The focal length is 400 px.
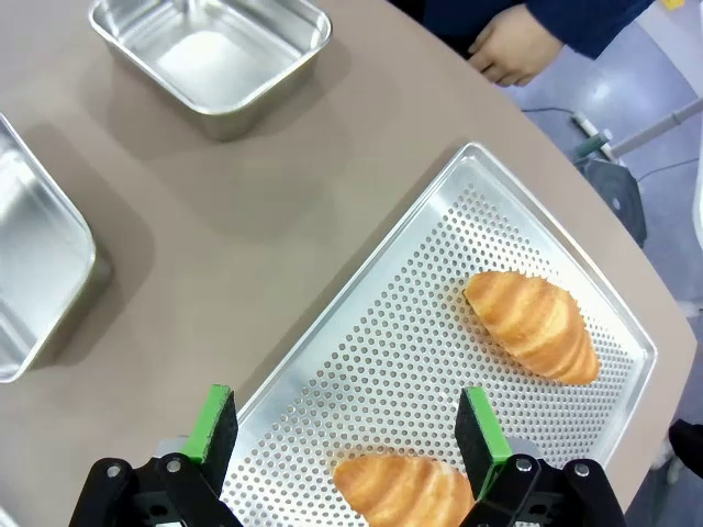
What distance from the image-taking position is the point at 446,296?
0.982ft

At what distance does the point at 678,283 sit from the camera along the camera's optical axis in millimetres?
1522

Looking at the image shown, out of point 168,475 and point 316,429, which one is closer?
point 168,475

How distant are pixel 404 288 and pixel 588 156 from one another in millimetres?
1641

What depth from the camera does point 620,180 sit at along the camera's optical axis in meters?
0.971

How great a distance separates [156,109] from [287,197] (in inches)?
5.28

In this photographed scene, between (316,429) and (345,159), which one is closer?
(316,429)

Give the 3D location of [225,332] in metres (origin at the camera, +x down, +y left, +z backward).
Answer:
(0.043, 0.088, -0.265)

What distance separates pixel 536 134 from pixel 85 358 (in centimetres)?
43.7

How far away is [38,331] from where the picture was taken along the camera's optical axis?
0.757ft

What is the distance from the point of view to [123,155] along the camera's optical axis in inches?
10.46

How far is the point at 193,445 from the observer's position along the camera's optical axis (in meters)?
0.095

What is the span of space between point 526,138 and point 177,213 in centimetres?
31.4

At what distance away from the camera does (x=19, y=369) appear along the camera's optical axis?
0.575 ft

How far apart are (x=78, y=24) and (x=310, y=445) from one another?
1.442 ft

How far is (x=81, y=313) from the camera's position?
0.770 ft

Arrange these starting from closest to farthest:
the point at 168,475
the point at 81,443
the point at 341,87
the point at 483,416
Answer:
the point at 168,475
the point at 483,416
the point at 81,443
the point at 341,87

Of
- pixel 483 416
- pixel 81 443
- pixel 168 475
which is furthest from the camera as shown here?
pixel 81 443

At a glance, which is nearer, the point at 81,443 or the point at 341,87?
the point at 81,443

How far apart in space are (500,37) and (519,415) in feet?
1.374

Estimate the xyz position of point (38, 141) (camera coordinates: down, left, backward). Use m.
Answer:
(-0.111, 0.268, -0.251)

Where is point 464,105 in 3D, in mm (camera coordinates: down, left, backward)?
(-150, -101, -331)

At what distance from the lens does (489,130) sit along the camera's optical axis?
333mm
